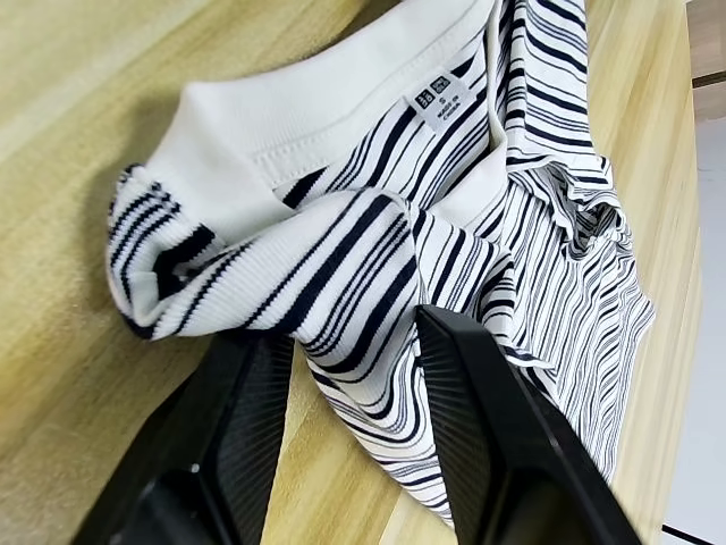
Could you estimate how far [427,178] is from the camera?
121mm

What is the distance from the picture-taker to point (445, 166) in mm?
127

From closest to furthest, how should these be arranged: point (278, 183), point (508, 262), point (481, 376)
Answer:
point (481, 376) < point (278, 183) < point (508, 262)

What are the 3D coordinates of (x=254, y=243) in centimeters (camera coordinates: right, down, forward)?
(-2.1, -1.0, 6.9)

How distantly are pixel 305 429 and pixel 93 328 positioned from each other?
0.199 feet

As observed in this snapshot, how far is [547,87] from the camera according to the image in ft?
0.547

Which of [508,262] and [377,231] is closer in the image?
[377,231]

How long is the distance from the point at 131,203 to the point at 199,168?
0.56 inches

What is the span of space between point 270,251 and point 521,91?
0.147 metres

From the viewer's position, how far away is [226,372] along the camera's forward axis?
66 millimetres

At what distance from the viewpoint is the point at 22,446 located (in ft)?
0.210

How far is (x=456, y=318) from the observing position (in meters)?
0.084

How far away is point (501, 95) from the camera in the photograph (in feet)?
0.493

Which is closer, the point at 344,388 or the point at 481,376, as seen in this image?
the point at 481,376

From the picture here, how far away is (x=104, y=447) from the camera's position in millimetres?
70

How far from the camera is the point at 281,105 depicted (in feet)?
0.267

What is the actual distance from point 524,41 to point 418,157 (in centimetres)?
9.0

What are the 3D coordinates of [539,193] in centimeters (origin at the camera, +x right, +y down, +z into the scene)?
(9.1, -5.1, 17.7)

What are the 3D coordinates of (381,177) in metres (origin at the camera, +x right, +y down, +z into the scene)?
(0.006, -0.036, 0.107)

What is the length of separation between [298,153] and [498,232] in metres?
0.103

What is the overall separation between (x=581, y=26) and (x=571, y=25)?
1.1 cm

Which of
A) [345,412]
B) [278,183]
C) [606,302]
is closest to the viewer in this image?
[278,183]
